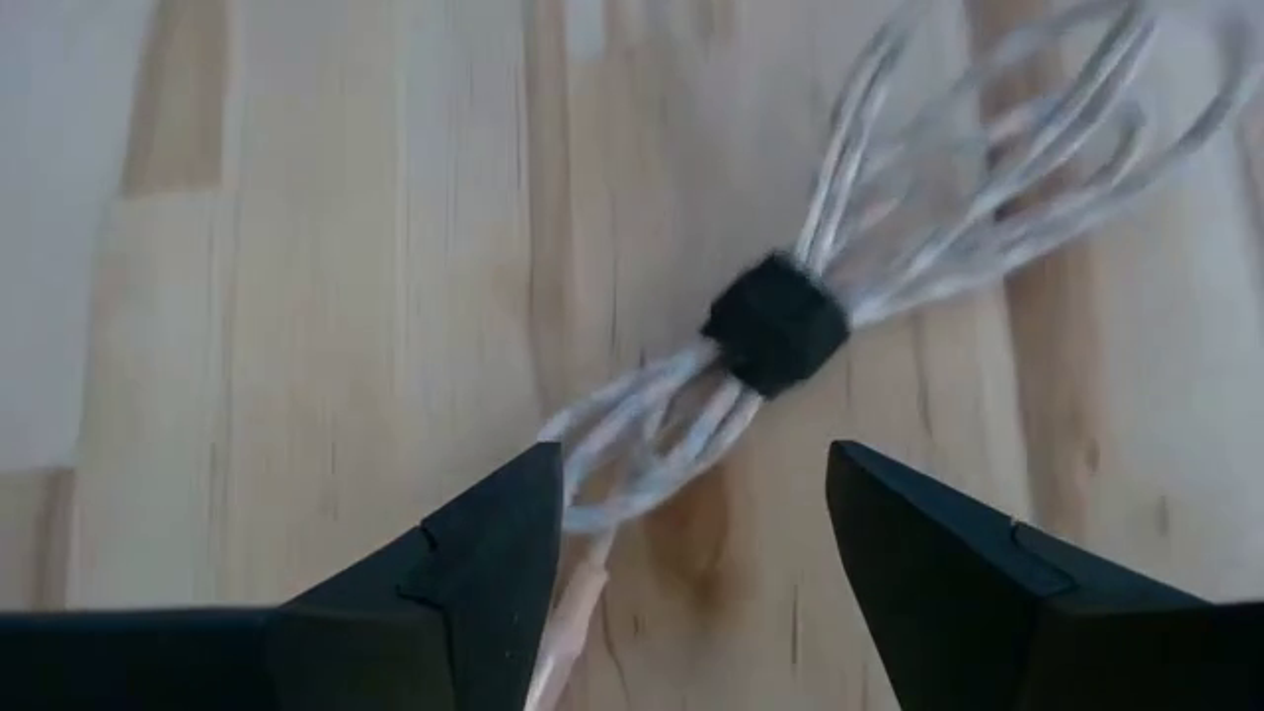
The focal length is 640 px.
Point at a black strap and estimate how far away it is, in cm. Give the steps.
Pixel: (775, 320)
Edge pixels: (729, 374), (817, 282)
Apparent span = √((817 − 729)² + (374 − 282)²) = 127 px
Real span ≈ 2.3 cm
Distance from the camera = focal length × real span ÷ apparent span = 640 × 2.3 ÷ 127 = 11.6 cm
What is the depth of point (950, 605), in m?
0.071
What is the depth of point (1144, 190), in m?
0.126
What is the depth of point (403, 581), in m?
0.061
